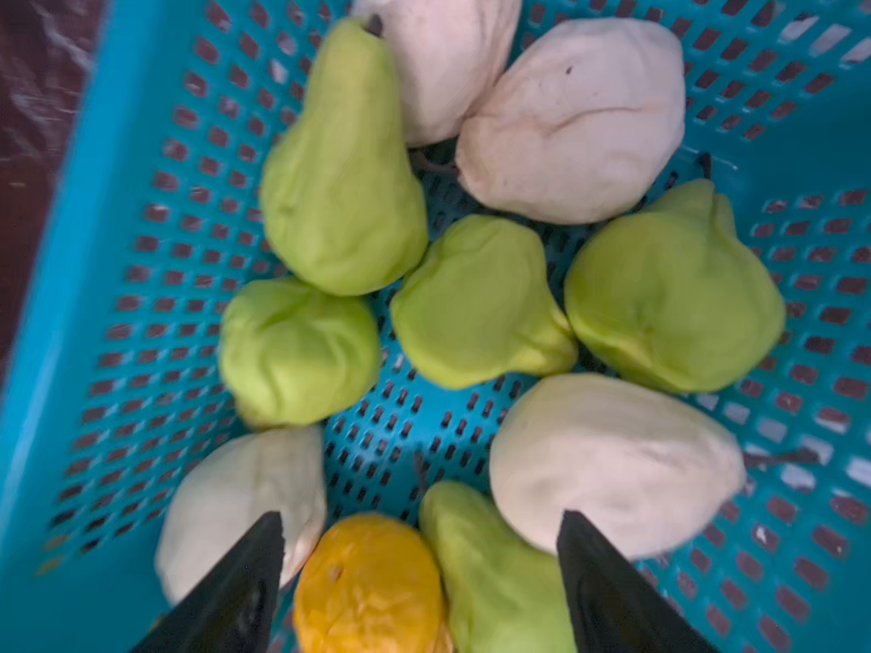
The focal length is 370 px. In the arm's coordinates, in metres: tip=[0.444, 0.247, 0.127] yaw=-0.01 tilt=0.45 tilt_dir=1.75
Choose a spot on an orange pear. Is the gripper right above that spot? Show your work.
Orange pear: at (369, 583)
Spot straight below the gripper: (440, 414)
Offset right in the image: about -0.029 m
Offset up in the image: about -0.059 m
Image right, in the arm's axes = (cos(yaw), sin(yaw)) = (cos(-0.01), sin(-0.01)) = (1.000, -0.010)
Image up, in the arm's axes = (-sin(yaw), cos(yaw)) = (0.010, 1.000)
Move = offset right * image right + offset up * image up = -0.029 * (1.000, -0.010) + (-0.059) * (0.010, 1.000) = (-0.030, -0.059) m
Target = tip + move = (0.444, 0.247) + (-0.030, -0.059) = (0.414, 0.188) m
Length of the move = sqrt((-0.030)^2 + (-0.059)^2) = 0.066 m
Lined up (within 0.02 m)? 0.066 >= 0.02, so no
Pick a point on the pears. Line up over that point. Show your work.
Pears: at (476, 300)
Spot straight below the gripper: (440, 414)
Offset right in the image: about 0.016 m
Offset up in the image: about 0.058 m
Image right, in the arm's axes = (cos(yaw), sin(yaw)) = (cos(-0.01), sin(-0.01)) = (1.000, -0.010)
Image up, in the arm's axes = (-sin(yaw), cos(yaw)) = (0.010, 1.000)
Move = offset right * image right + offset up * image up = 0.016 * (1.000, -0.010) + 0.058 * (0.010, 1.000) = (0.017, 0.058) m
Target = tip + move = (0.444, 0.247) + (0.017, 0.058) = (0.461, 0.305) m
Length of the move = sqrt(0.017^2 + 0.058^2) = 0.060 m
Lined up before the move (within 0.02 m)? 0.060 >= 0.02, so no
